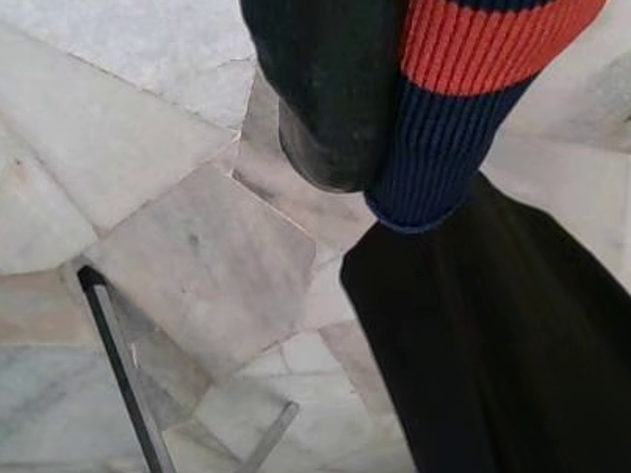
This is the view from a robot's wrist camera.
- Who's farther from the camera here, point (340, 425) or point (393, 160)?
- point (340, 425)
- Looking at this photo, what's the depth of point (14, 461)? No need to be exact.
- approximately 1150 millimeters
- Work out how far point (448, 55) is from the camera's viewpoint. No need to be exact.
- approximately 59 millimeters
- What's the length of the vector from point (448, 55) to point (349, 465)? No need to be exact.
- approximately 1274 millimeters
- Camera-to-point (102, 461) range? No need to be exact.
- approximately 1171 millimeters
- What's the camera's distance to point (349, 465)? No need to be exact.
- approximately 1242 millimeters
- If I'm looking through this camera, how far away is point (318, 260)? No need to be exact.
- approximately 944 millimeters
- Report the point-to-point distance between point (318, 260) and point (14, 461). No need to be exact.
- approximately 674 millimeters
